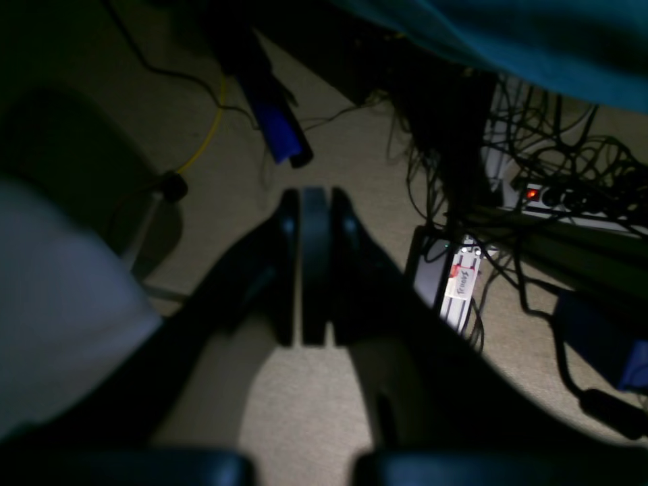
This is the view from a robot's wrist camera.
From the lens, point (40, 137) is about 109.1 cm away.
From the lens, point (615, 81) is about 17.2 cm away.
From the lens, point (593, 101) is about 18.0 cm away.
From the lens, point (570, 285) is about 34.8 cm away.
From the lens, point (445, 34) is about 16.5 cm away.
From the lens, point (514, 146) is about 74.7 cm away.
